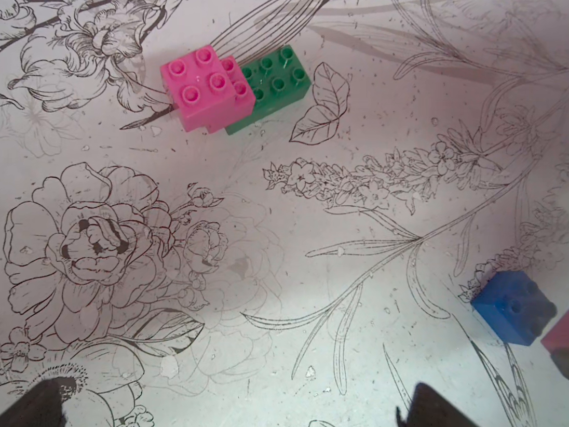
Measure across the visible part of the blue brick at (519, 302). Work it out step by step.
Actual size: about 3.8 cm
Opposite edges: (492, 330), (537, 285)
Size in the image = sqrt((537 - 492)^2 + (330 - 285)^2) = 64 px
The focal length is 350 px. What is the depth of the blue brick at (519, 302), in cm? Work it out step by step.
Distance from the camera = focal length * actual size / size in the image = 350 * 3.8 / 64 = 20.8 cm
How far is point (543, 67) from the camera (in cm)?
28.0
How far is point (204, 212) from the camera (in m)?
0.233
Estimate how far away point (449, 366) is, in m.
0.226
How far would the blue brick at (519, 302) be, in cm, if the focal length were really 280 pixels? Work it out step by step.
Distance from the camera = focal length * actual size / size in the image = 280 * 3.8 / 64 = 16.6 cm
